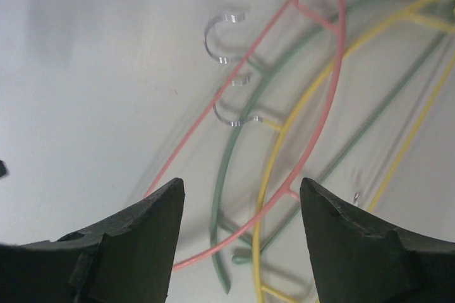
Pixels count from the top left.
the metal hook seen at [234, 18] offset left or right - left 1.0 cm
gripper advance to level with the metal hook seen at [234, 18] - 21.6 cm
